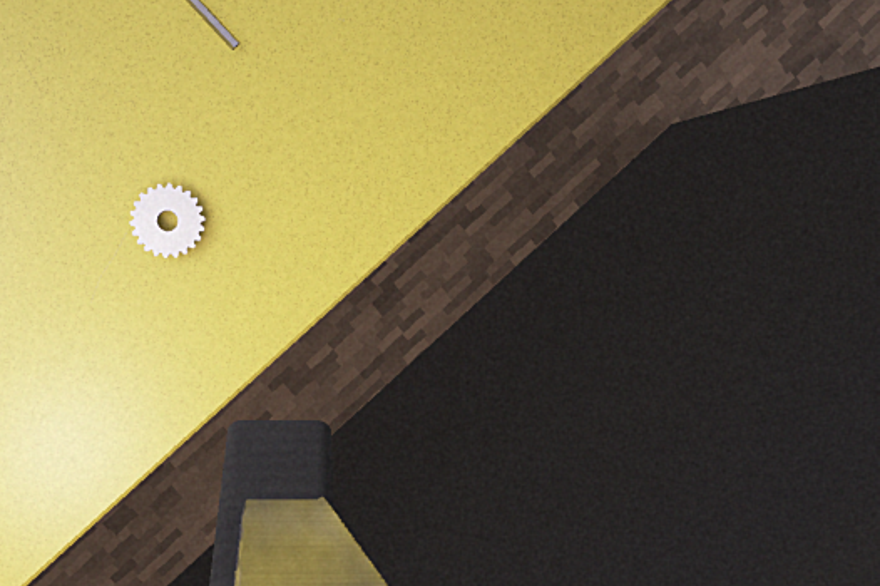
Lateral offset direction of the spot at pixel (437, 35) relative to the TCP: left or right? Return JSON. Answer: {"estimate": "right"}
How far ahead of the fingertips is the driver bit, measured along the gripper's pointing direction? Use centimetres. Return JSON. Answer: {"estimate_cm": 37.6}
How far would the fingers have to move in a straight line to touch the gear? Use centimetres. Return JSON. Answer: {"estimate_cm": 35.5}
